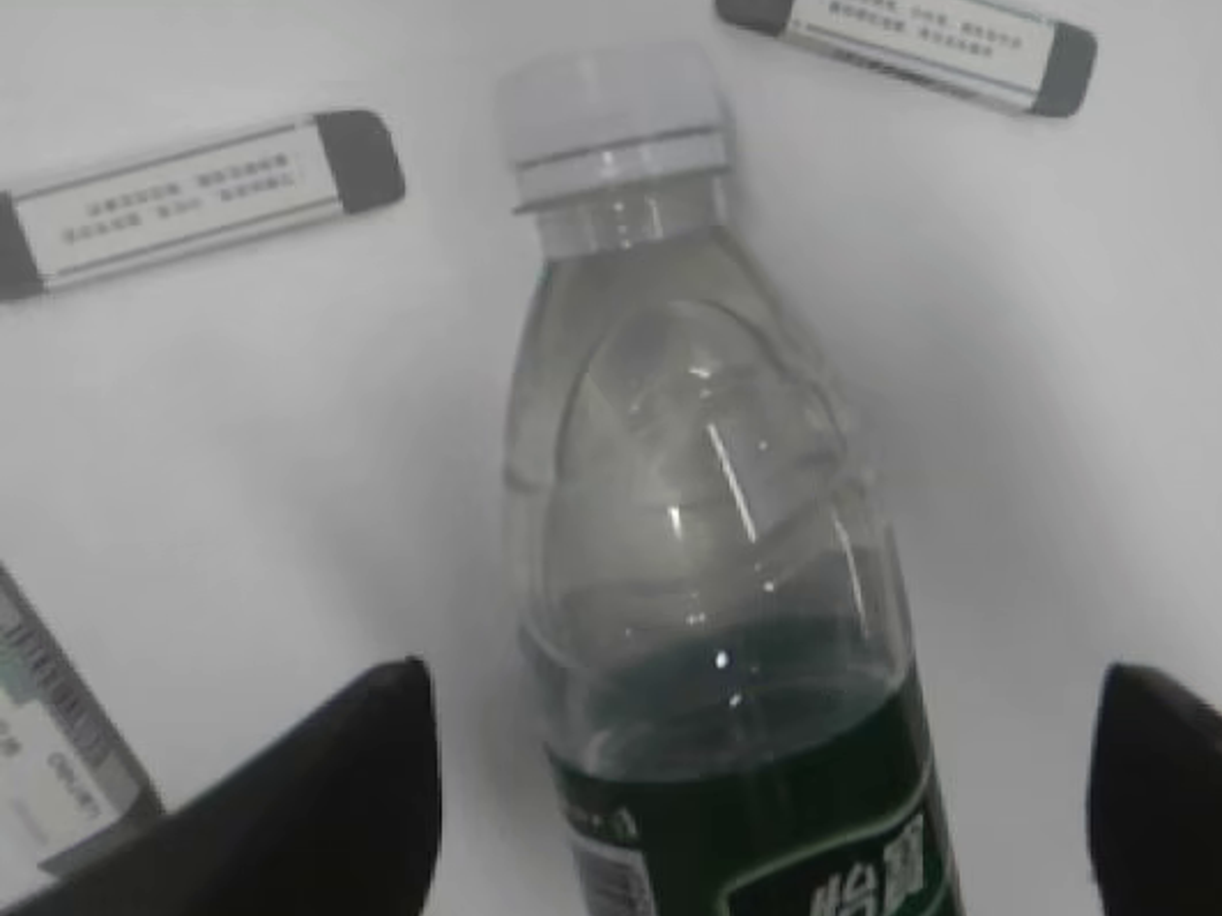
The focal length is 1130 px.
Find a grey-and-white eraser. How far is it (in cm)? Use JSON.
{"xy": [120, 217], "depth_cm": 16.8}
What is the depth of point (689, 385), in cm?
15.8
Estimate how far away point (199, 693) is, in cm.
19.1
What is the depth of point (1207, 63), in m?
0.210
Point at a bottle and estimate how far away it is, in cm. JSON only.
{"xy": [714, 620], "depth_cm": 15.3}
